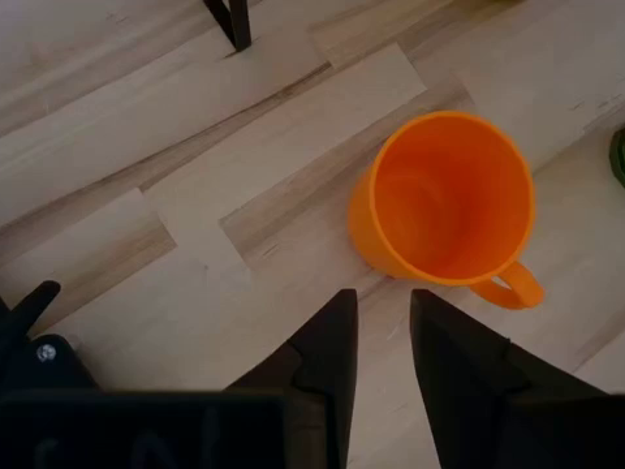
### need to line the fingers up with the small orange mug, which way, left or right?
right

### Moving forward 37 cm along where it's aimed, does the hand stay short of the small orange mug?
nope

